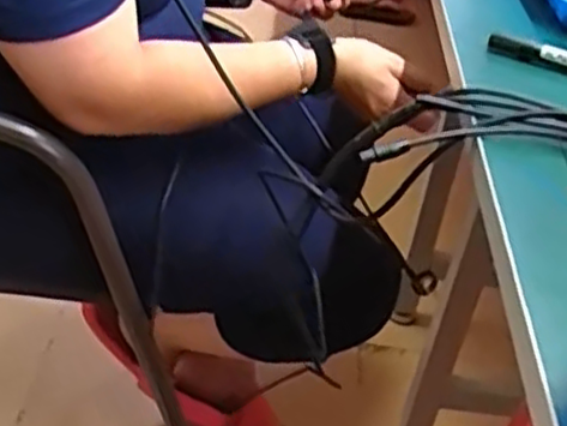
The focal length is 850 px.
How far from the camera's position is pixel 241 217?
87.4 centimetres

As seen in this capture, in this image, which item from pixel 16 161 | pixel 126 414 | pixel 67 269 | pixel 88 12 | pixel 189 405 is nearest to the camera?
pixel 88 12

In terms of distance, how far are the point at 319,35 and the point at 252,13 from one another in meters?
0.28

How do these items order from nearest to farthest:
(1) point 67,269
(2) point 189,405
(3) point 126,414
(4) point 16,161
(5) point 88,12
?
(5) point 88,12 < (4) point 16,161 < (1) point 67,269 < (2) point 189,405 < (3) point 126,414

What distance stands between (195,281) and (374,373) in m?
0.65

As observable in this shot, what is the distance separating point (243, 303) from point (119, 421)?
0.47 meters

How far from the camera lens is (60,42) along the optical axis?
69.3 centimetres

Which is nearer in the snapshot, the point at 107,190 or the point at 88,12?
the point at 88,12

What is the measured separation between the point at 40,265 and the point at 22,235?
45mm

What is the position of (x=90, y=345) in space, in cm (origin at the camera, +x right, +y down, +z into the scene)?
(-32.6, 22.3, 145.1)

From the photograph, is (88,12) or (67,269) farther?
(67,269)

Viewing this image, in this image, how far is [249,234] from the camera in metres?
0.88

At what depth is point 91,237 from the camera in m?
0.87

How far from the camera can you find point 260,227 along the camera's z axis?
876 mm

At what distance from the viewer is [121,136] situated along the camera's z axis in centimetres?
79.6

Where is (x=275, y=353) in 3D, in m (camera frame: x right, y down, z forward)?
(-0.010, 0.167, 1.010)

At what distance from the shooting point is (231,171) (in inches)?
33.72

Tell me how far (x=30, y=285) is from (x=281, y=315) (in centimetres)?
27.6

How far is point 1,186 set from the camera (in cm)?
83.4

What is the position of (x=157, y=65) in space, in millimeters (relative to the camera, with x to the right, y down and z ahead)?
(-110, -129, 757)

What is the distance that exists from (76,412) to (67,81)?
2.378 ft

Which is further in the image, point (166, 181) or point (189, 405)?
point (189, 405)

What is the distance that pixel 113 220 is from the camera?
33.59 inches
